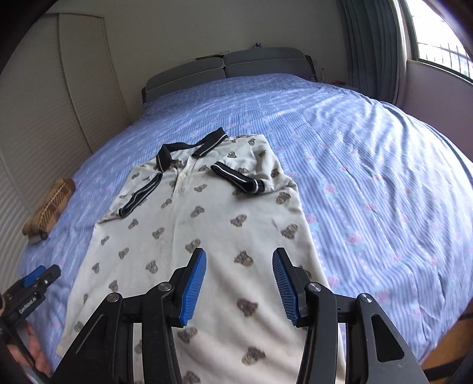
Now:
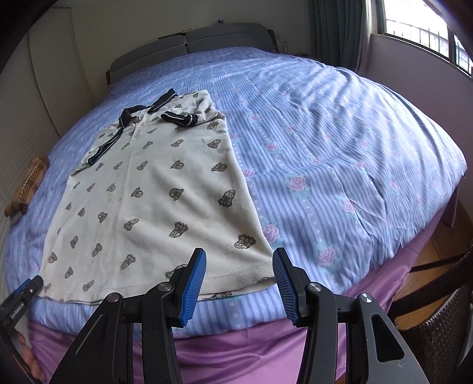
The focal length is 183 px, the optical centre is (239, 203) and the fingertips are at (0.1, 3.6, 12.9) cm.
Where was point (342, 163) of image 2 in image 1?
[419, 262]
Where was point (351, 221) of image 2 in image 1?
[416, 328]
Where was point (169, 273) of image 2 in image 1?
out of view
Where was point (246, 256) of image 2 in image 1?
out of view
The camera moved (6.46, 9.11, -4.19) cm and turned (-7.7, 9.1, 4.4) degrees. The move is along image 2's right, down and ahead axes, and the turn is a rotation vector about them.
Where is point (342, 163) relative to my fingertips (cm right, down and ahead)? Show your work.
Same point in image 1: (419, 262)
Lens distortion: too large to triangulate
Depth by eye ≈ 21.4 cm
Right of the camera ≈ 14.0 cm
Down from the camera ≈ -5.4 cm
Offset = (right, down, depth) − fingertips = (14.0, -5.4, 21.4) − (0.1, 3.6, 12.9) = (13.9, -9.0, 8.5) cm
Between the fingers? no
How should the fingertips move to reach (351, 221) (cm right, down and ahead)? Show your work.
Same point in image 1: (416, 328)
Lens distortion: too large to triangulate
Depth by eye ≈ 17.6 cm
Right of the camera ≈ 12.6 cm
Down from the camera ≈ 2.0 cm
Offset = (right, down, depth) − fingertips = (12.6, 2.0, 17.6) − (0.1, 3.6, 12.9) = (12.5, -1.6, 4.7) cm
Between the fingers? no
